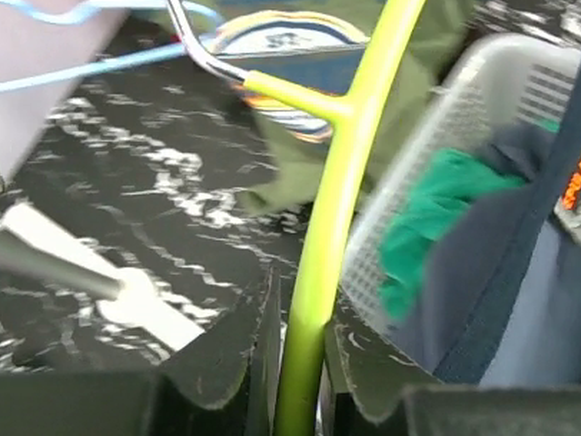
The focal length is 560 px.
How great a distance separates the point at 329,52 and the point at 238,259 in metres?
0.226

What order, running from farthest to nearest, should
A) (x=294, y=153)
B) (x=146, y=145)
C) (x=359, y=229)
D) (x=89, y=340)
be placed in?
(x=146, y=145) > (x=89, y=340) > (x=294, y=153) > (x=359, y=229)

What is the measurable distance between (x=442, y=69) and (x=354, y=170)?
0.492 m

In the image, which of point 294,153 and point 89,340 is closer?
point 294,153

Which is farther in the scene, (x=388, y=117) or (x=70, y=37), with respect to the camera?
(x=70, y=37)

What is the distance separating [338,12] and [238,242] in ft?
0.814

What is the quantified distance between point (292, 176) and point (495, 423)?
1.632 ft

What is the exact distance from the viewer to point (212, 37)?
50.5 cm

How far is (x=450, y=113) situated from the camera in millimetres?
454

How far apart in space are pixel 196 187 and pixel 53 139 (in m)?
0.211

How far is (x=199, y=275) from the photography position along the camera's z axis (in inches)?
22.99

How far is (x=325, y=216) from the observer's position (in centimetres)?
10.9

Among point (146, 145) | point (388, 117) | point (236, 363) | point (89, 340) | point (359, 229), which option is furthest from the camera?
point (146, 145)

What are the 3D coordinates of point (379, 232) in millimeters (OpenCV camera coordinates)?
(73, 12, 453)

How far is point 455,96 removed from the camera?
45.2 centimetres

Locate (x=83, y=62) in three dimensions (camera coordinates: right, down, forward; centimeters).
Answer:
(-25.9, -19.6, 70.4)

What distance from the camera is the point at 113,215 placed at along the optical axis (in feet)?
2.079

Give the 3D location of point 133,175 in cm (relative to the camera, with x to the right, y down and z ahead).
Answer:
(-17.8, -4.9, 64.2)

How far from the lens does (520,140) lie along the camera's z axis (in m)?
0.457

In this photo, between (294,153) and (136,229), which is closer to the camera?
(294,153)

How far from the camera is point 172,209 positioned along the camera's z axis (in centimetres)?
61.5

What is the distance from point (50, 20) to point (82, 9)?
1.45 inches

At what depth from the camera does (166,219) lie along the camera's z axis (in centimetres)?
61.4
